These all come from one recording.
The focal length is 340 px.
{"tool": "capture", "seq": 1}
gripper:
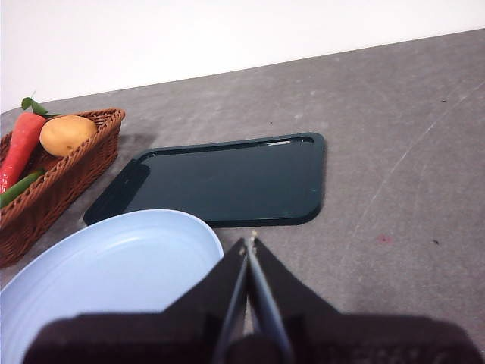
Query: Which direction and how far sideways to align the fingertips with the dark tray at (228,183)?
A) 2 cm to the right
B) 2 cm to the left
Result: B
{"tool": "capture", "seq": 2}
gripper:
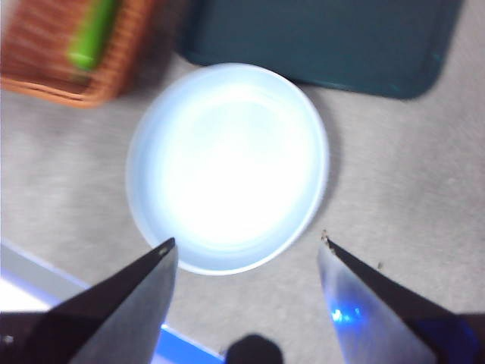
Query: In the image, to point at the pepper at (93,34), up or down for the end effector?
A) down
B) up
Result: B
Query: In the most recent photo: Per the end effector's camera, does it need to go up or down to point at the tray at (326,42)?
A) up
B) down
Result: A
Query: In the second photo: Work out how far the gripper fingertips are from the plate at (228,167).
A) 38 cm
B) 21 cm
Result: B
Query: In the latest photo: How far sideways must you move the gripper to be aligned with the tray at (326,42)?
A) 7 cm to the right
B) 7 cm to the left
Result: A
